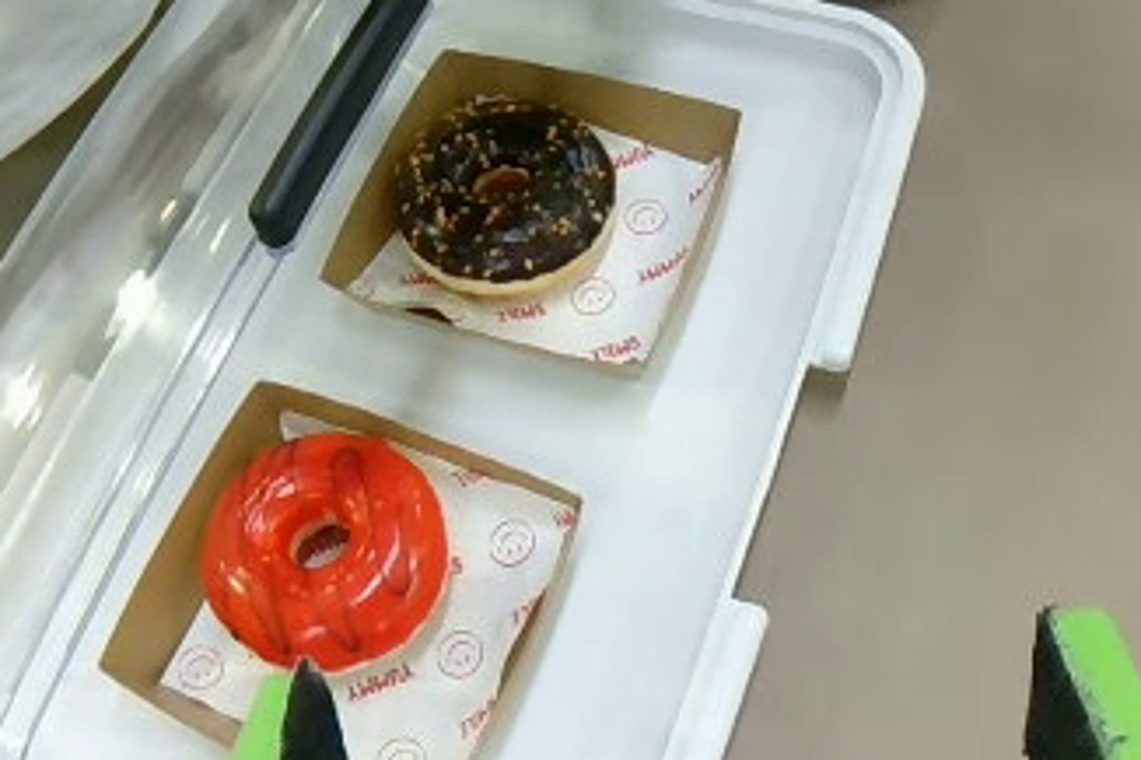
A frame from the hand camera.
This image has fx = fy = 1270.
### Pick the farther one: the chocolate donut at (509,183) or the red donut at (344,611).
The chocolate donut.

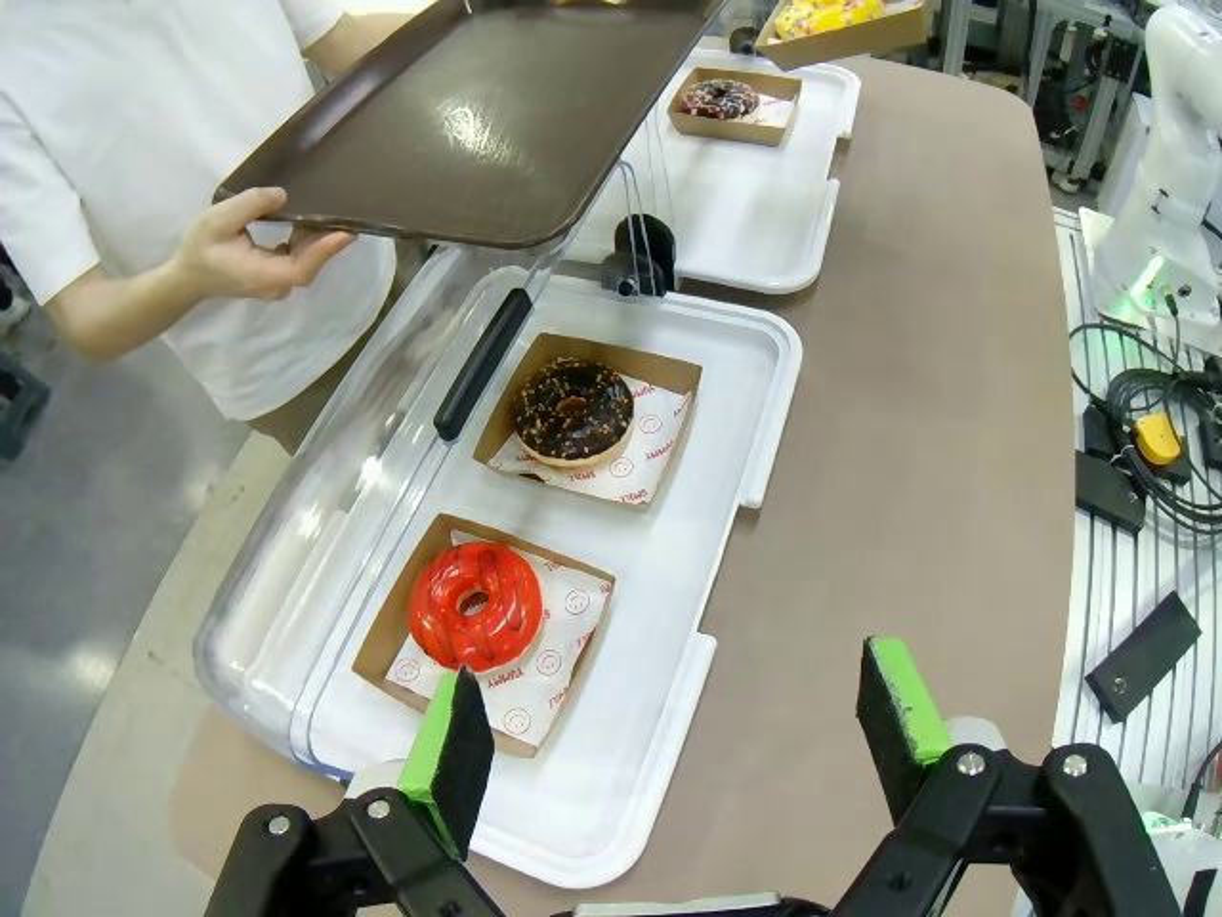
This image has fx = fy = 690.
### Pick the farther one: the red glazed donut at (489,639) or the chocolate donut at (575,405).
The chocolate donut.

